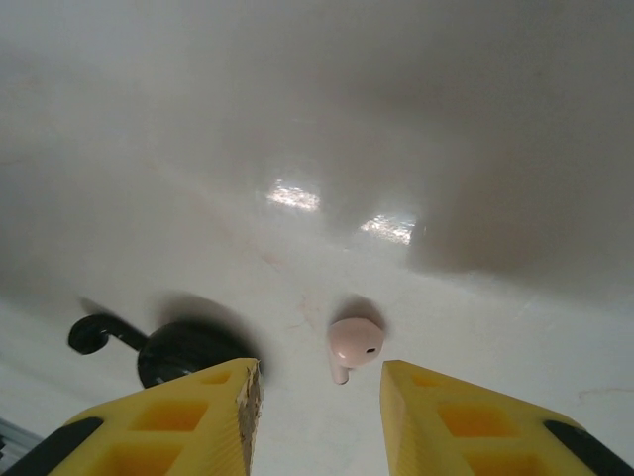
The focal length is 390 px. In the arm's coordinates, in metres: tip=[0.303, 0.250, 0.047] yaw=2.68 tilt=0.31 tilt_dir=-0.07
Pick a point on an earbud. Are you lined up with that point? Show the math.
Earbud: at (355, 339)
Where the gripper would land: (349, 296)
Gap right in the picture ≈ 0.004 m
Gap up in the picture ≈ -0.010 m
Picture right, in the arm's axes = (cos(yaw), sin(yaw)) = (cos(2.68), sin(2.68)) = (-0.895, 0.445)
Picture up, in the arm's axes = (-sin(yaw), cos(yaw)) = (-0.445, -0.895)
Move = gap right · picture right + gap up · picture up = 0.004 · (-0.895, 0.445) + (-0.010) · (-0.445, -0.895) = (0.001, 0.011) m
Target = tip + move = (0.303, 0.250) + (0.001, 0.011) = (0.304, 0.261) m
Distance to move = √(0.001² + 0.011²) = 0.011 m
Lined up (within 0.02 m)? 0.011 < 0.02, so yes
